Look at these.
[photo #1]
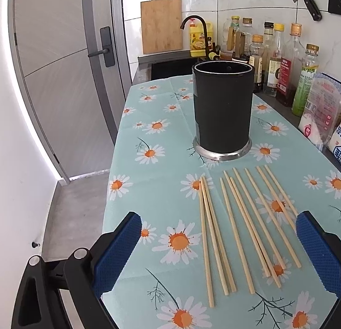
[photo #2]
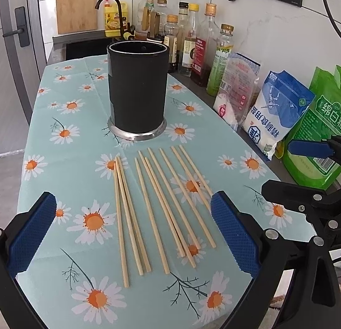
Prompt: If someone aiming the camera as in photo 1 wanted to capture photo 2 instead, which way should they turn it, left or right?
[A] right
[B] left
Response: [A] right

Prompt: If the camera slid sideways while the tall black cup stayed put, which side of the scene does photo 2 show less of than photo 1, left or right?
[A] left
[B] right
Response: [A] left

